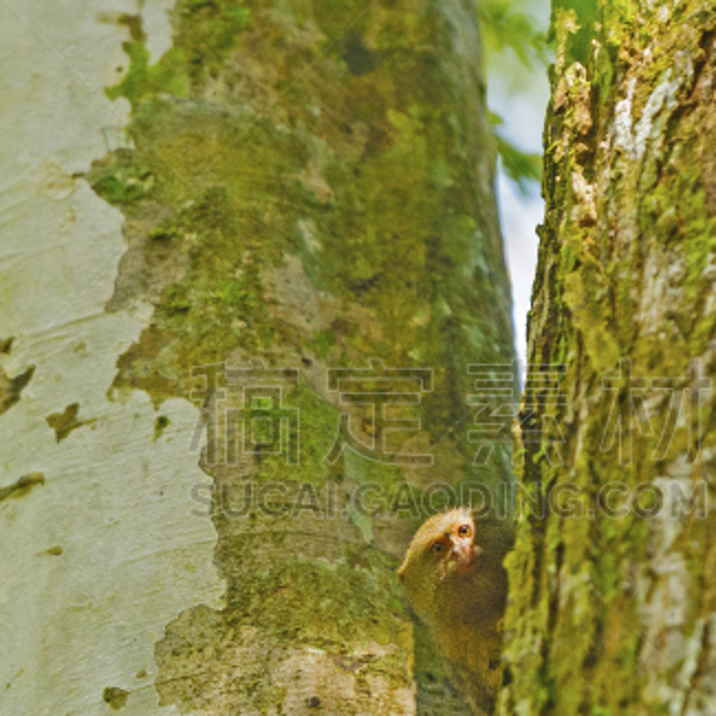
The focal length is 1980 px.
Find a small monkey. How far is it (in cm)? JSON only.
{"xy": [463, 591], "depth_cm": 80.1}
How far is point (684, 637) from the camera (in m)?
0.59
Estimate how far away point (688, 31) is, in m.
0.67
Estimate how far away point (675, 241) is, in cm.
63.9
